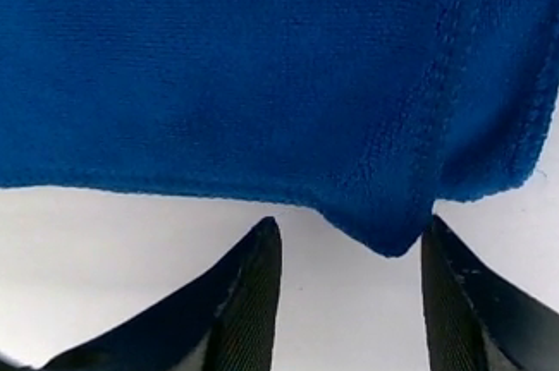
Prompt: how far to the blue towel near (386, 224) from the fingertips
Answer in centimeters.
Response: 1.0 centimeters

